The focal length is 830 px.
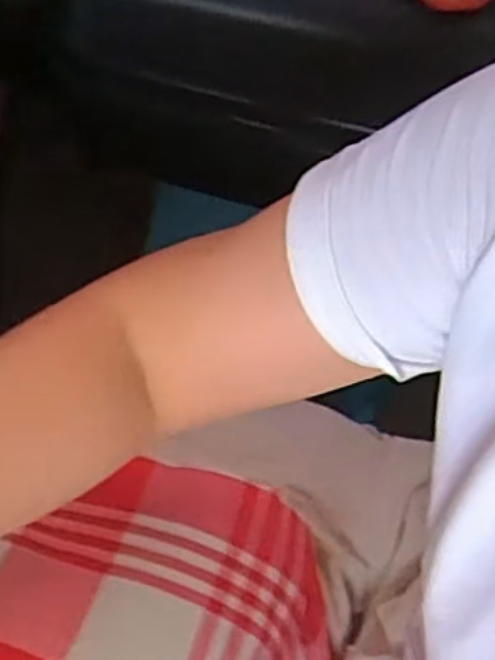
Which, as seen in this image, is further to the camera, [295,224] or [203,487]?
[203,487]

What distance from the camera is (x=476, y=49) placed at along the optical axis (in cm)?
64.7

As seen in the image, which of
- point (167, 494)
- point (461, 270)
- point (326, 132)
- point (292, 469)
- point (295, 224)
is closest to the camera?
point (461, 270)

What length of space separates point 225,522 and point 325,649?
0.387ft

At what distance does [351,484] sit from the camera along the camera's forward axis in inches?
24.05

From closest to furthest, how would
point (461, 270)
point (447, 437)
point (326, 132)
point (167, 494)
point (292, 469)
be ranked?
point (461, 270), point (447, 437), point (167, 494), point (292, 469), point (326, 132)

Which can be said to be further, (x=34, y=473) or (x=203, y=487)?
(x=203, y=487)

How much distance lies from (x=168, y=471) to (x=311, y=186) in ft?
0.759

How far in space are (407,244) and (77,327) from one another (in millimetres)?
156

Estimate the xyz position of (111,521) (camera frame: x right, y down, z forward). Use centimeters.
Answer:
(-7.7, 10.7, 46.3)

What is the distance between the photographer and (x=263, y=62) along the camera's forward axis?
67.9 cm

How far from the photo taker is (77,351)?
14.47 inches

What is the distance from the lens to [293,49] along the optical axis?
0.666 metres

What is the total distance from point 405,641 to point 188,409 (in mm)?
235

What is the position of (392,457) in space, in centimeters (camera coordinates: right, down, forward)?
(10.2, 9.1, 61.2)

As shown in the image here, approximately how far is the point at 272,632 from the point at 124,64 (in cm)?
48.2

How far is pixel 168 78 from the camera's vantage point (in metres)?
0.711

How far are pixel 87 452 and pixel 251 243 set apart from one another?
12.1 centimetres

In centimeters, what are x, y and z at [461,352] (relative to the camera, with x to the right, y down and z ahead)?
(7.7, 0.8, 31.0)

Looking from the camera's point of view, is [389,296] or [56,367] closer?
[389,296]

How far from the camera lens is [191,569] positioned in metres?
0.448

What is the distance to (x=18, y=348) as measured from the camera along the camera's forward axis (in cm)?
36.3

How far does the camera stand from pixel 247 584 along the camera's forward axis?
17.82 inches
